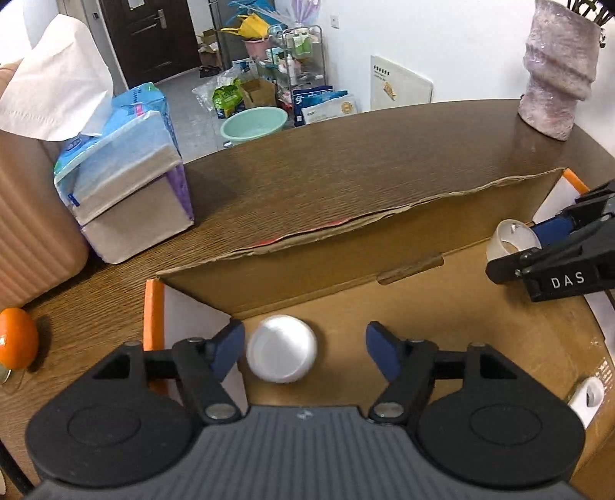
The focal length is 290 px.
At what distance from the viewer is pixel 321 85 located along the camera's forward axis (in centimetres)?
160.4

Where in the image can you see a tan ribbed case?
(35, 215)

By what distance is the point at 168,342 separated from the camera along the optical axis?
12.3 centimetres

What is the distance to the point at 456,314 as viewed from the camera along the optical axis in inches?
7.06

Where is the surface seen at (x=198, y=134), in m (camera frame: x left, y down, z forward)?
(0.821, -0.936, 1.946)

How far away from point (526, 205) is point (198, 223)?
0.304 metres

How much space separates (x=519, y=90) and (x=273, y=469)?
2.882 feet

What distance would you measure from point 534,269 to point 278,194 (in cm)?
22.3

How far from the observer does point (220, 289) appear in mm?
164

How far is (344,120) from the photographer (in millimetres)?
347

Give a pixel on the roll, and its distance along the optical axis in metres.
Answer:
[509, 239], 0.190 metres

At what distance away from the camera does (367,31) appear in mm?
987

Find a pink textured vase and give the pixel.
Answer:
(557, 69)

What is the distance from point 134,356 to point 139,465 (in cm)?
5.0

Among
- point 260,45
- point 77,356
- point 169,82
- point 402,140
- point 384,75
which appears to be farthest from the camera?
point 169,82

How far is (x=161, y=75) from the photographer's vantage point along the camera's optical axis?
10.343 feet

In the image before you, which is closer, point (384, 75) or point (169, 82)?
point (384, 75)

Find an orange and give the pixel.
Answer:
(15, 339)

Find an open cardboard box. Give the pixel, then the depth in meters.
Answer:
(442,308), 0.183 meters

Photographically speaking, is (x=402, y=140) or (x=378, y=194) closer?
(x=378, y=194)

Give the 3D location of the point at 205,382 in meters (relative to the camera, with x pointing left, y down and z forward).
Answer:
(0.028, 0.035, 0.071)

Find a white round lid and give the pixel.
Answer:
(281,348)

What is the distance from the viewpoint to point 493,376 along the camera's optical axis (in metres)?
0.074
